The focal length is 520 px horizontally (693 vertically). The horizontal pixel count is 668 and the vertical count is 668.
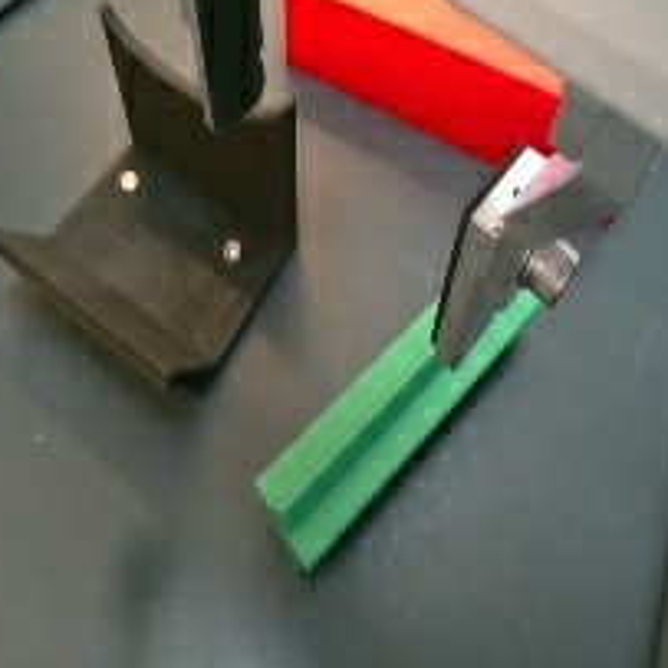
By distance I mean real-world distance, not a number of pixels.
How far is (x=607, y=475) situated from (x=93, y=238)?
278 mm

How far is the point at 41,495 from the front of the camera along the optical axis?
226mm

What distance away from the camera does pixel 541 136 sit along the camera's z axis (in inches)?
11.75

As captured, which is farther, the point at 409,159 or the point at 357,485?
the point at 409,159

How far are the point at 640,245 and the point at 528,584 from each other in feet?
0.568

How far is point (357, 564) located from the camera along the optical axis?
8.74 inches

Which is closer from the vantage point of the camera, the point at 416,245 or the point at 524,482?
the point at 524,482

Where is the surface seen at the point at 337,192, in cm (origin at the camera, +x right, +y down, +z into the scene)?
(0.2, -6.5, 31.2)

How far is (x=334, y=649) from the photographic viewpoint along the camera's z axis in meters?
0.208

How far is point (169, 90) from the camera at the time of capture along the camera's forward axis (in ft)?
0.864

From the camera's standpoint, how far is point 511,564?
0.739 feet

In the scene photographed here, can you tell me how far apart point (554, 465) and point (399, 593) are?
87 mm

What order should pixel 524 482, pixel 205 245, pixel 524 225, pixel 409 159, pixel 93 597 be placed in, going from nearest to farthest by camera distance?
pixel 524 225 < pixel 93 597 < pixel 524 482 < pixel 205 245 < pixel 409 159

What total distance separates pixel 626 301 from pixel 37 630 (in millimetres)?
309

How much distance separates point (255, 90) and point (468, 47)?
0.171 m

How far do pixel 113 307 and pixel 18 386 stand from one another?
5.9 cm

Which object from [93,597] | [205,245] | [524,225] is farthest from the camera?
[205,245]

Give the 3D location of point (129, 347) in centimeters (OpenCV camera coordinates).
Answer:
(-8.8, 0.4, 21.8)

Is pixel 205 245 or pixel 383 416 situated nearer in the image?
pixel 383 416

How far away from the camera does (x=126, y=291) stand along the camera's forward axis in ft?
0.873

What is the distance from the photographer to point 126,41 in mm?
263

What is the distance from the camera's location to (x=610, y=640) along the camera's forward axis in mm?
215

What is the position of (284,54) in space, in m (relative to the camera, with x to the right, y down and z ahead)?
(-0.036, -0.154, 0.367)
